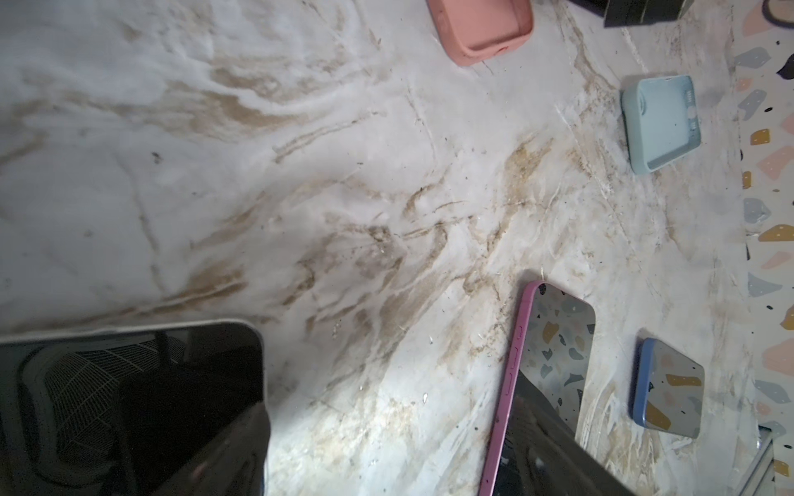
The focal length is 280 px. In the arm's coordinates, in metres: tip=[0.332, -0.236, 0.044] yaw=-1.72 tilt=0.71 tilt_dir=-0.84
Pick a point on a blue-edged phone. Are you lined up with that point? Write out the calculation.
Blue-edged phone: at (670, 387)
Spot straight below the gripper: (351, 387)
Gap right in the picture ~ 0.304 m
Gap up in the picture ~ -0.049 m
Picture right, in the arm's axes = (cos(yaw), sin(yaw)) = (cos(-1.72), sin(-1.72)) = (-0.149, -0.989)
Picture up, in the arm's axes = (-sin(yaw), cos(yaw)) = (0.989, -0.149)
Move = gap right * picture right + gap up * picture up = 0.304 * (-0.149, -0.989) + (-0.049) * (0.989, -0.149) = (-0.094, -0.293) m
New position = tip + move = (0.332, -0.236) + (-0.094, -0.293) = (0.238, -0.529) m
Length of the move = sqrt((-0.094)**2 + (-0.293)**2) = 0.308 m
Lined up (within 0.02 m)? 0.308 >= 0.02, so no
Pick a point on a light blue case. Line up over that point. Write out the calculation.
Light blue case: at (662, 125)
Spot straight below the gripper: (351, 387)
Gap right in the picture ~ 0.321 m
Gap up in the picture ~ 0.186 m
Picture right, in the arm's axes = (cos(yaw), sin(yaw)) = (cos(-1.72), sin(-1.72)) = (-0.149, -0.989)
Picture up, in the arm's axes = (-sin(yaw), cos(yaw)) = (0.989, -0.149)
Move = gap right * picture right + gap up * picture up = 0.321 * (-0.149, -0.989) + 0.186 * (0.989, -0.149) = (0.136, -0.345) m
New position = tip + move = (0.332, -0.236) + (0.136, -0.345) = (0.468, -0.581) m
Length of the move = sqrt(0.136**2 + (-0.345)**2) = 0.371 m
Lined up already (within 0.02 m)? 0.371 >= 0.02, so no
